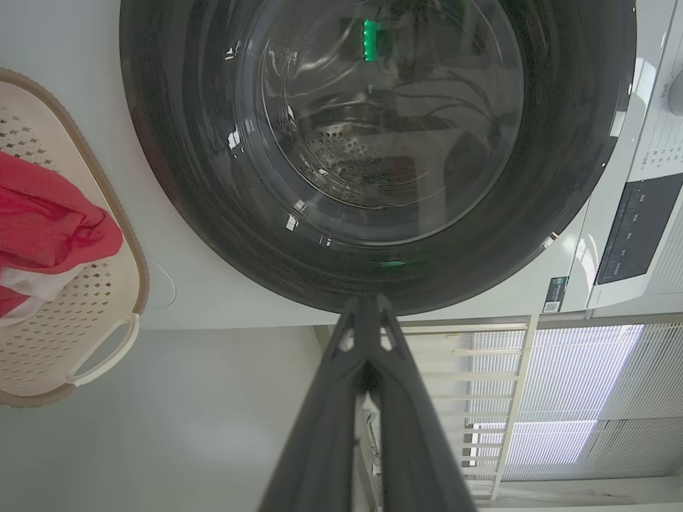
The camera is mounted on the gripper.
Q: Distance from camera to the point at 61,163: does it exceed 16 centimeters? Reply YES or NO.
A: YES
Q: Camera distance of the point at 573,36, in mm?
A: 282 millimeters
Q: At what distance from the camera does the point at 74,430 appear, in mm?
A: 501 millimeters
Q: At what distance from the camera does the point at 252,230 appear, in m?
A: 0.43 meters
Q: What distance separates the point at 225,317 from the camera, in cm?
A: 57 centimeters
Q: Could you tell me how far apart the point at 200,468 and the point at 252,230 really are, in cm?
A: 67 centimeters
